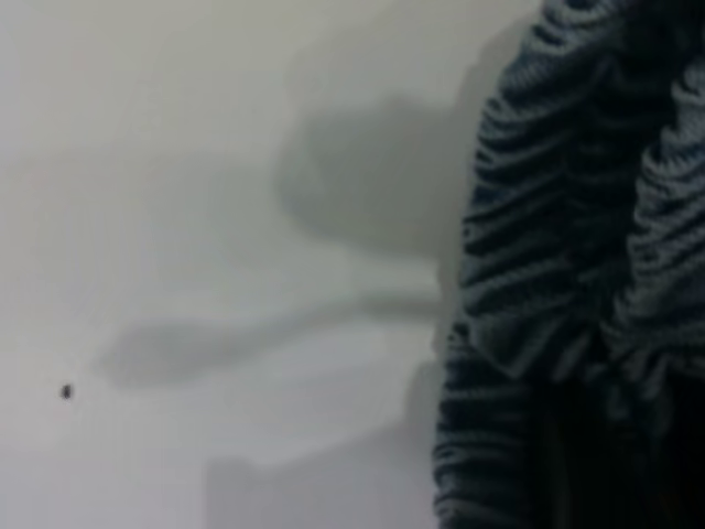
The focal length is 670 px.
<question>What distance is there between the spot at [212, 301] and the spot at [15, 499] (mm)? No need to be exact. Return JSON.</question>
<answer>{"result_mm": 48}</answer>
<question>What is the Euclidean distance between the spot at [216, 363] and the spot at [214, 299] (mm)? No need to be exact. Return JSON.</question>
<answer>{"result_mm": 11}</answer>
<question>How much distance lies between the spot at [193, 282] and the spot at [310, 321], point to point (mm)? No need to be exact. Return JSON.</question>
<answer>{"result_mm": 22}</answer>
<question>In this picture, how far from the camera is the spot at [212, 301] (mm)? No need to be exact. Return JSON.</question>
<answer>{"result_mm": 121}</answer>
